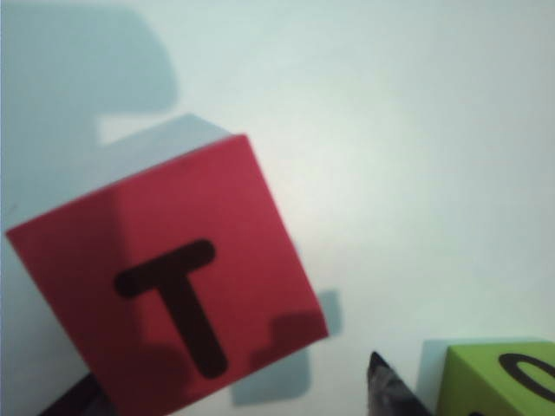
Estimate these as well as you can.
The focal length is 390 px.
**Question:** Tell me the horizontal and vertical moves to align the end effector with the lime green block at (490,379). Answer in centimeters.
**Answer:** right by 8.0, down by 3.9

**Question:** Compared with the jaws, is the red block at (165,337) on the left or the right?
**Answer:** left

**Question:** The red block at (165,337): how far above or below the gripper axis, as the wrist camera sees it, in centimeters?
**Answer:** up by 1.5

